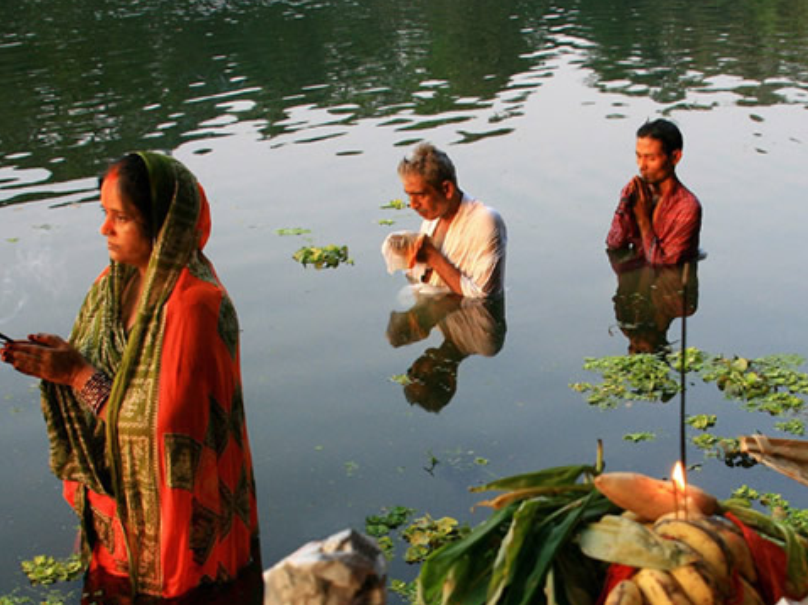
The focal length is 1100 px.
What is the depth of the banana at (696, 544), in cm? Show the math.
Endpoints: (658, 521), (729, 575)
Real span ≈ 21.6 cm
Span in the image = √((729 − 658)² + (575 − 521)²) = 89 px
Distance = focal length × real span ÷ span in the image = 1100 × 21.6 ÷ 89 = 267.0 cm
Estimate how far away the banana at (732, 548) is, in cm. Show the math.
Endpoints: (712, 517), (756, 583)
Real span ≈ 19.7 cm
Span in the image = √((756 − 712)² + (583 − 517)²) = 79 px
Distance = focal length × real span ÷ span in the image = 1100 × 19.7 ÷ 79 = 274.3 cm
